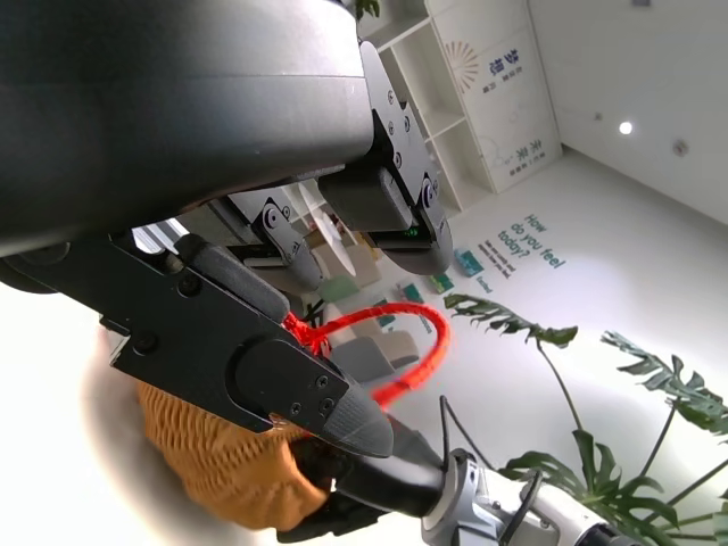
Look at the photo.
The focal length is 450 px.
[INFO] farther from lens, pixel (686, 375) or pixel (660, 371): pixel (686, 375)
[INFO] farthest of pixel (484, 43) and pixel (460, 143): pixel (460, 143)
[INFO] depth to pixel (355, 254) (feet): 11.9
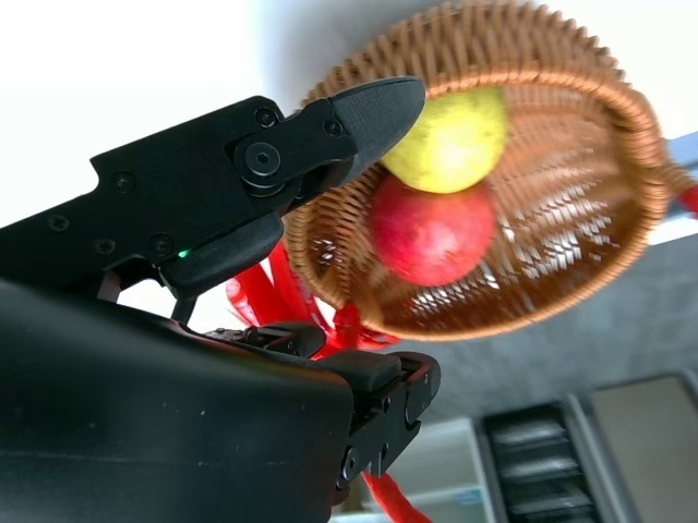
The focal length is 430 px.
[INFO] depth to pixel (130, 183) (feet): 0.2
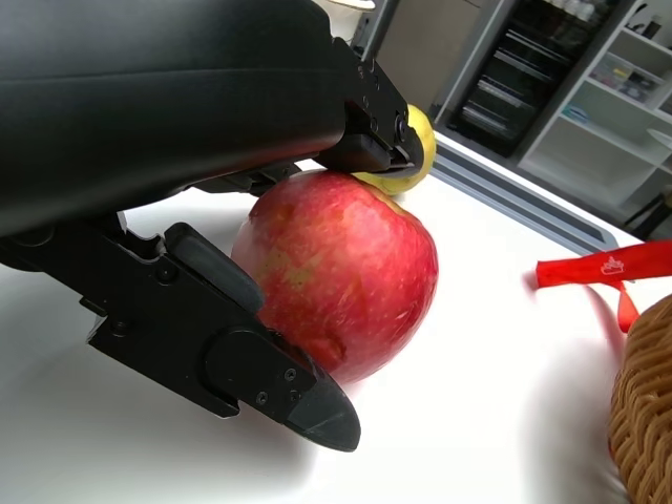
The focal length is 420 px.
[INFO] depth to the apple @ (341, 273) (feet): 0.4
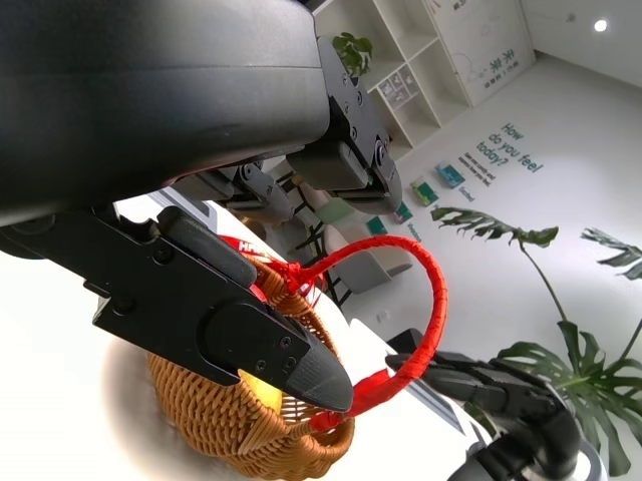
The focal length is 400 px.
[INFO] depth to the basket @ (226, 426) (feet): 0.8
